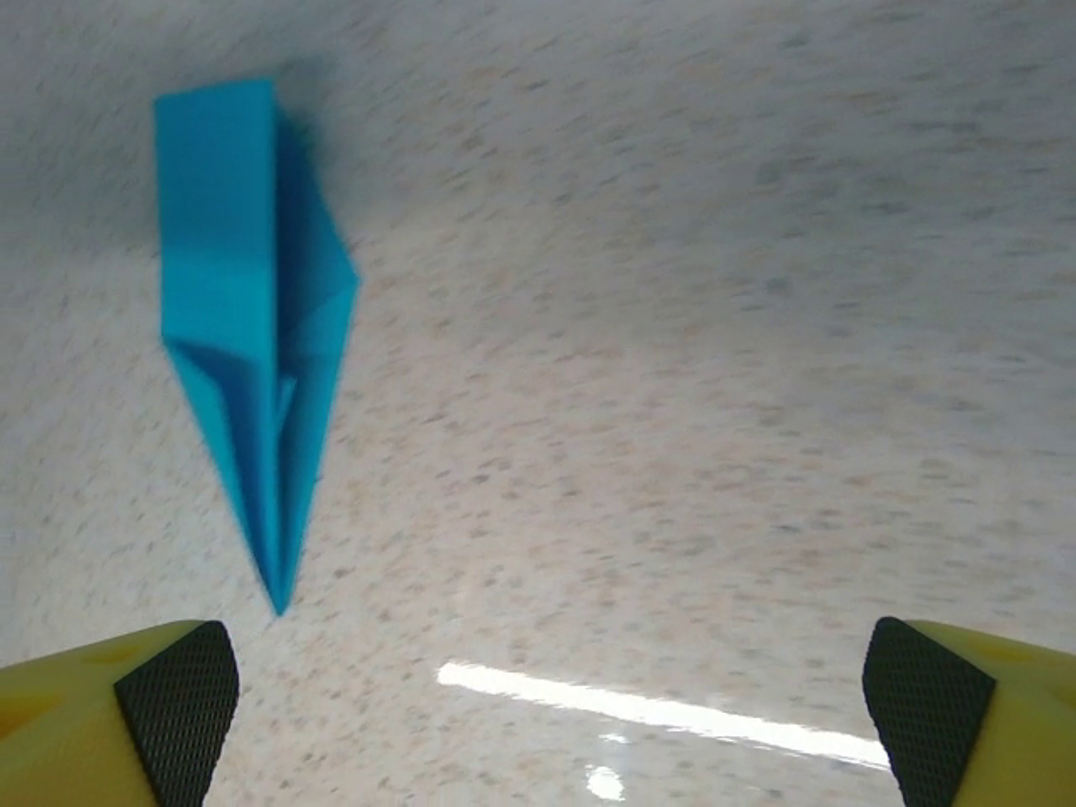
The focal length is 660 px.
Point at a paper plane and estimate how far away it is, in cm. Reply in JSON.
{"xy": [259, 284], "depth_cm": 23.4}
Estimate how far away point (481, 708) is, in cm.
22.2
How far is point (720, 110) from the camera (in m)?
0.190
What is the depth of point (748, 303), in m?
0.188
